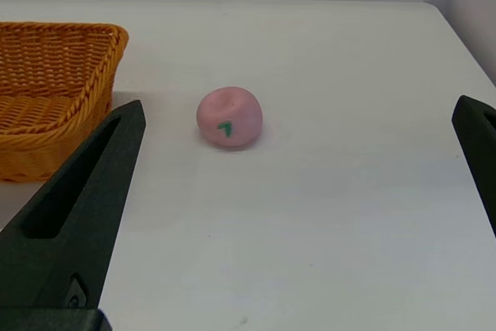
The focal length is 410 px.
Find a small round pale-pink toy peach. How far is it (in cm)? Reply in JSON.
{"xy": [229, 117], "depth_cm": 35.1}
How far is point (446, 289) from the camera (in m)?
0.260
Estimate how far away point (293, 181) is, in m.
0.337
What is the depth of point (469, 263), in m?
0.275
